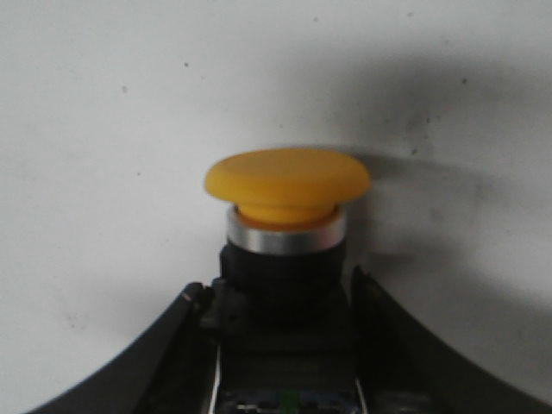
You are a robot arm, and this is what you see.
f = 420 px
Prompt: How far from the point at 323,304 is the point at 378,26, in meters? Just the number.
Response: 0.077

Prompt: Where along the depth axis is the point at 378,26, counting from the camera, in meters? Just the number.
Response: 0.119

Prompt: The point at 94,347 — depth, in meters? Just the number.
Response: 0.156

Prompt: Tell me the distance from the viewpoint to the point at 316,172. Give it in meters. Just the number.
Response: 0.094

Prompt: Need to know if the point at 323,304 is further from the camera than the point at 517,328. (Y/N)
Response: N

Prompt: whether the point at 258,254 is farther from the viewer than the point at 45,316
(Y/N)
Response: N

